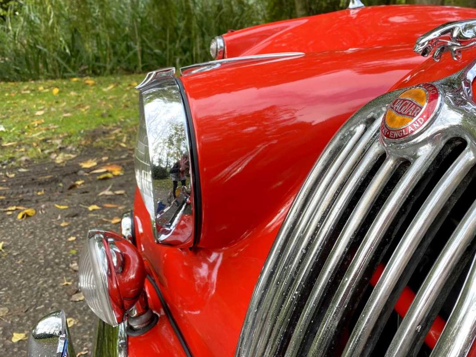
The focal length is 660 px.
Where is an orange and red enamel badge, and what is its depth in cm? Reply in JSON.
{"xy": [410, 111], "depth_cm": 55.4}
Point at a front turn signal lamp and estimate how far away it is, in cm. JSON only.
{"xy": [114, 280], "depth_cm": 67.9}
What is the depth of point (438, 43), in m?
0.567
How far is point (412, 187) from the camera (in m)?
0.533
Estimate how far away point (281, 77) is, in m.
0.785
